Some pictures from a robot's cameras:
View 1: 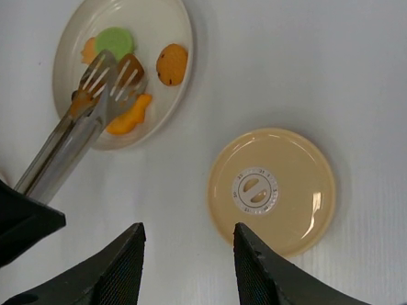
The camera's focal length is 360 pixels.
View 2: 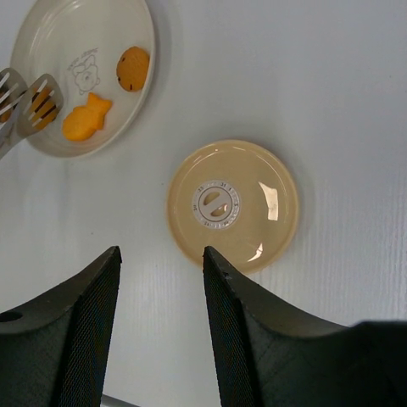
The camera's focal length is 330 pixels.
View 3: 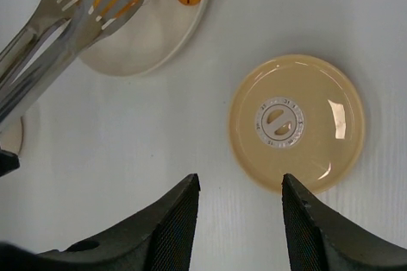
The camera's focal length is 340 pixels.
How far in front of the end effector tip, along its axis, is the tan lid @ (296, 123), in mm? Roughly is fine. About 103 mm.
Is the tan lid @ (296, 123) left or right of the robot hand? right
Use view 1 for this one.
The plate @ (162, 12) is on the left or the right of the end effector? Left!
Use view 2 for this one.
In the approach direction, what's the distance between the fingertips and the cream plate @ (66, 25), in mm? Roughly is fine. It's 319 mm.
